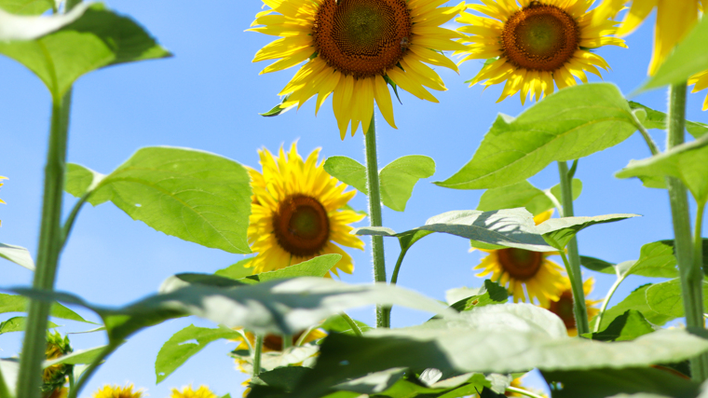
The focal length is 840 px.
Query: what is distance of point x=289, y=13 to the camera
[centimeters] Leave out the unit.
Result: 91.9
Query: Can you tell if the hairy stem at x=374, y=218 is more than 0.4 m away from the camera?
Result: Yes
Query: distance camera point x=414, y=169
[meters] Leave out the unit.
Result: 0.883
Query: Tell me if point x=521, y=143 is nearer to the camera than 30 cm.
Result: No
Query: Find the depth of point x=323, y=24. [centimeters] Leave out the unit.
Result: 93.0
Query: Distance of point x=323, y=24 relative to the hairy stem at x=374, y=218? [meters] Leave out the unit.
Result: 0.239
